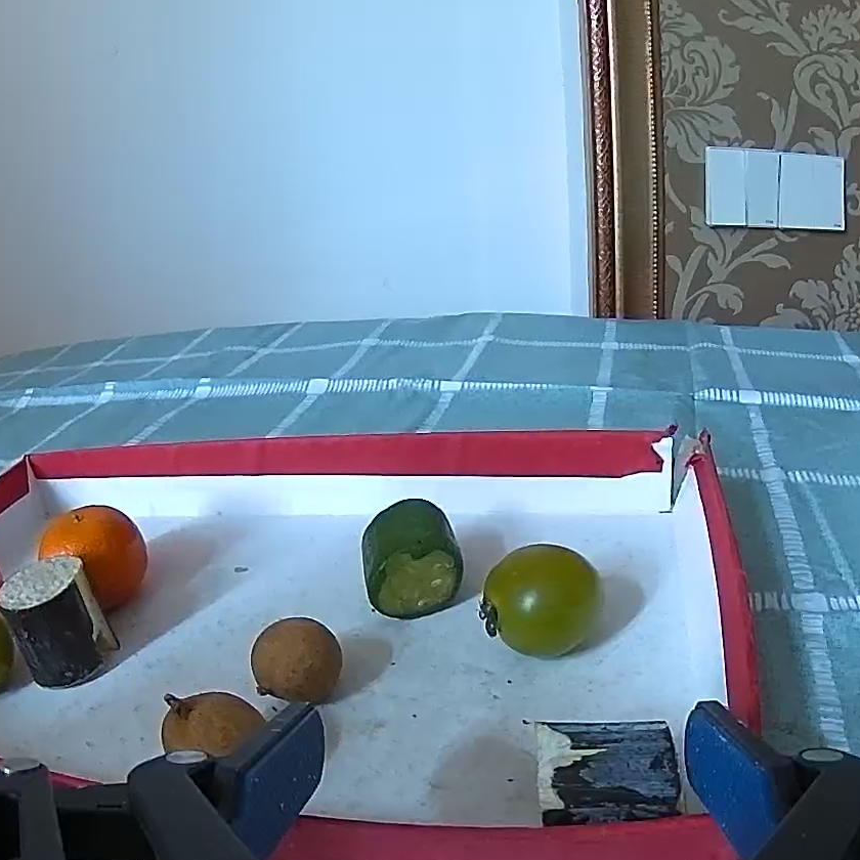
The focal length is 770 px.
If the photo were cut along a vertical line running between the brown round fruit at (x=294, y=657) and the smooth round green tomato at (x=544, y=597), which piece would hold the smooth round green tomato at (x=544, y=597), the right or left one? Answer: right
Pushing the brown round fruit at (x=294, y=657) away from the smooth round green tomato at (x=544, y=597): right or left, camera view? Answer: left
